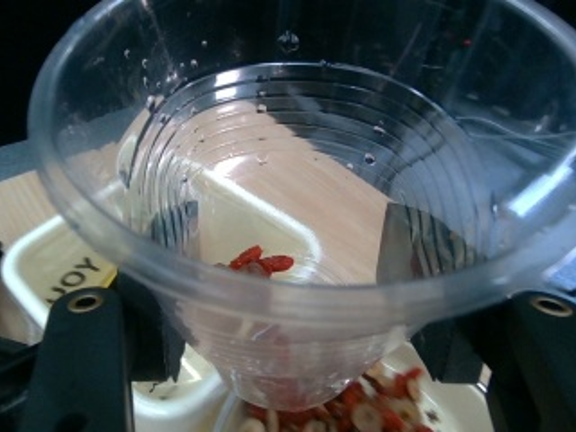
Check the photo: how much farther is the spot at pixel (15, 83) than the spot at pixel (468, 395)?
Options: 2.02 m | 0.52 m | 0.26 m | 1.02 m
1.02 m

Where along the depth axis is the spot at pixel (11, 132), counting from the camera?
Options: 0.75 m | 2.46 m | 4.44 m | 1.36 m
1.36 m

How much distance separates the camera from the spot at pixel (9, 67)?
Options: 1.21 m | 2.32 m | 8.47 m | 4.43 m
1.21 m

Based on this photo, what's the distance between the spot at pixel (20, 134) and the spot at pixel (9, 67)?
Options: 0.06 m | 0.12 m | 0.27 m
0.27 m

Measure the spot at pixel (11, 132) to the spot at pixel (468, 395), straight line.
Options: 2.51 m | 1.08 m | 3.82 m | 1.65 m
1.65 m

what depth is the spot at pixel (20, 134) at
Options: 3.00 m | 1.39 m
1.39 m

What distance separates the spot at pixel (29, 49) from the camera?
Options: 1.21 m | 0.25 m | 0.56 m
1.21 m

